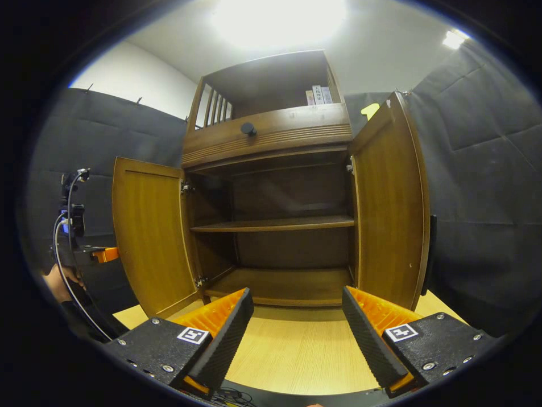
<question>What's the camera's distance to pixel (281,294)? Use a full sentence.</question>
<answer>In this image, the depth of pixel (281,294) is roughly 54.6 centimetres.</answer>
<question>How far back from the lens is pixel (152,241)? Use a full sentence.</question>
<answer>The depth of pixel (152,241) is 43.5 centimetres.</answer>
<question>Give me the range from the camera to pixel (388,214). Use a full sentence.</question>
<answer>Pixel (388,214) has a depth from the camera of 24.0 centimetres.</answer>
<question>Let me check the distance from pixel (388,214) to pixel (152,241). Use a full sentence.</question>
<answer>The vector from pixel (388,214) to pixel (152,241) has a length of 57.4 centimetres.</answer>
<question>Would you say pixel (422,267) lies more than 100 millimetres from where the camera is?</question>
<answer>Yes.</answer>
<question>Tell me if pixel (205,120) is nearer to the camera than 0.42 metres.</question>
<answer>No.</answer>
